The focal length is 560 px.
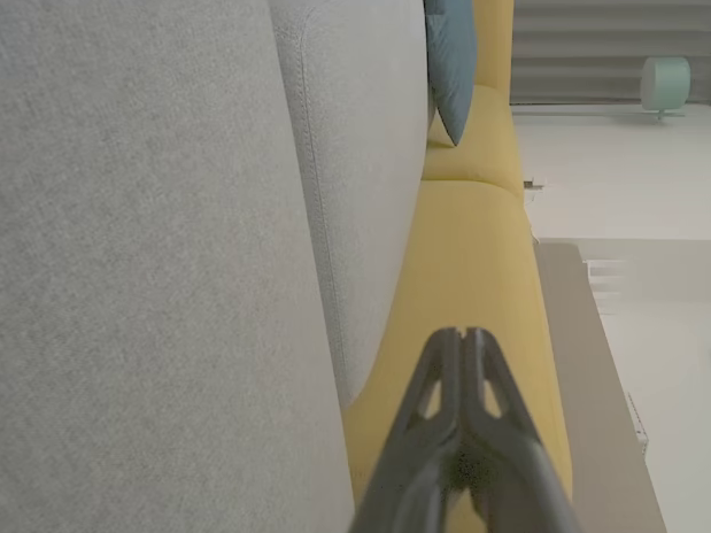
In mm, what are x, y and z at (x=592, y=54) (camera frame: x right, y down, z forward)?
(1497, -1360, 3427)

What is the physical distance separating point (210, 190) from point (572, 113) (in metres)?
3.541

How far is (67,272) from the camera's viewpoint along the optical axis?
19.2 cm

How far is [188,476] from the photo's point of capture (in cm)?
25.7

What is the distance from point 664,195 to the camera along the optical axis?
2.255 metres

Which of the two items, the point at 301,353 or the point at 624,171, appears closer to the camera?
the point at 301,353

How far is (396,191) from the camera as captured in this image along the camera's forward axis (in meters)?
0.953

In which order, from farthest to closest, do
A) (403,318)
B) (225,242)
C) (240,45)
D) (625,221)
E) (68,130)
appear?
1. (625,221)
2. (403,318)
3. (240,45)
4. (225,242)
5. (68,130)

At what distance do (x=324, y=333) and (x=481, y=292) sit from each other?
0.716m

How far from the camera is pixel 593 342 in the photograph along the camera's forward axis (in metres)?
1.469

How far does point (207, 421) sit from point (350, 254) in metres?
0.460

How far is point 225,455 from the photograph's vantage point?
289mm

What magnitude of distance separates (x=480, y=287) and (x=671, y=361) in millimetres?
1020

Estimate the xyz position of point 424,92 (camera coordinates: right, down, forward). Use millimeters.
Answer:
(173, -432, 1406)

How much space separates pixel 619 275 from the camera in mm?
2018

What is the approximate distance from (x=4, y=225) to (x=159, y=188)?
75 mm

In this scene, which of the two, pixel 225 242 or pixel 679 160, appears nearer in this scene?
pixel 225 242

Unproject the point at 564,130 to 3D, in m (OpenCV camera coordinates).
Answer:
(1.180, -0.779, 3.071)

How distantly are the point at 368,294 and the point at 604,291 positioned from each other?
1.586 m

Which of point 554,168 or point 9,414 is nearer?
point 9,414

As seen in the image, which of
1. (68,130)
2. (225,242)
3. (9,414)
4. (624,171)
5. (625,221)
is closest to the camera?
(9,414)

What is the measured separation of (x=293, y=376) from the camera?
15.17 inches

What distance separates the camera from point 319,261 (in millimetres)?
686
